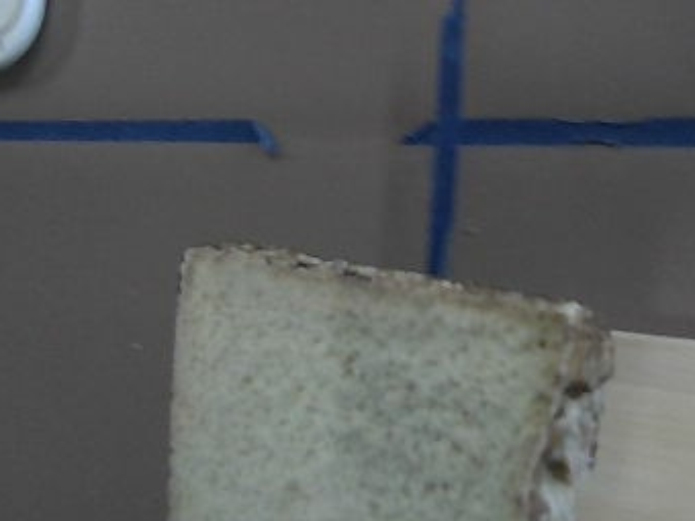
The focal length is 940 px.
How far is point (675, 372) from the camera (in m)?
0.30
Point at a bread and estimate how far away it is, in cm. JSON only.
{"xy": [387, 430], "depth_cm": 16.7}
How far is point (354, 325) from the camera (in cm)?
17.1
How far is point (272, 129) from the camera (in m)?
0.40
